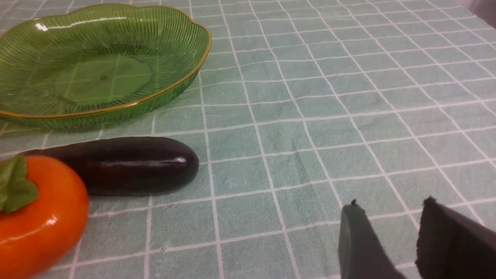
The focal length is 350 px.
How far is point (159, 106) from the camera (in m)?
0.352
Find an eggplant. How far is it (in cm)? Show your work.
Position in the image: (124, 165)
Endpoints: (109, 138), (109, 195)
Apparent size = 195 - 138 = 57 px
Real size ≈ 4.4 cm
Distance = focal length × real size / apparent size = 350 × 4.4 / 57 = 27.0 cm
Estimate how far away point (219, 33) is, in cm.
50.0
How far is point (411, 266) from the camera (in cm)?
23.6
